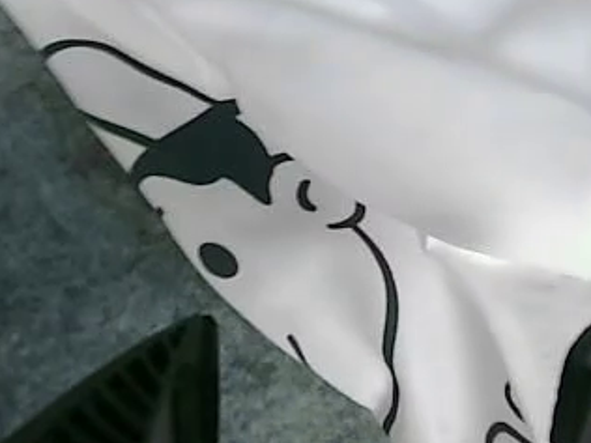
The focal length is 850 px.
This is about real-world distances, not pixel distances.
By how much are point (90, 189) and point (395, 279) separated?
0.265 ft

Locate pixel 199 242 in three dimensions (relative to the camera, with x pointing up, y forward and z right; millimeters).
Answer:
(-5, 208, -24)

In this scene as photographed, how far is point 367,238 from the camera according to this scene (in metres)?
0.20

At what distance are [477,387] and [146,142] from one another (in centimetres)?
9.9

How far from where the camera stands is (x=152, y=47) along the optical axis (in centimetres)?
21.5

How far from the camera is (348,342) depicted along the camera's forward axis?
200 millimetres

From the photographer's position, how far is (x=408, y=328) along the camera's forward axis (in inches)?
7.81

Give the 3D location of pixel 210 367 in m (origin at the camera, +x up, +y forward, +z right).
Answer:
(-0.021, 0.125, -0.012)

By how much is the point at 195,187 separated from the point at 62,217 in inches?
1.37

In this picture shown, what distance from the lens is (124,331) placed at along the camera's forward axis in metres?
0.21

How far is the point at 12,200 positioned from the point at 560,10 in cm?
15.2

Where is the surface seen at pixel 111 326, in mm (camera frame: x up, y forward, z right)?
(-25, 207, -45)

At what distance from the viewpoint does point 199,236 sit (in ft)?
0.68

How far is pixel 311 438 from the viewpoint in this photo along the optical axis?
7.81 inches

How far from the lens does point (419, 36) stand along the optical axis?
219 millimetres

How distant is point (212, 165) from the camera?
0.21 m

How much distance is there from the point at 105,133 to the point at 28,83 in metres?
0.03
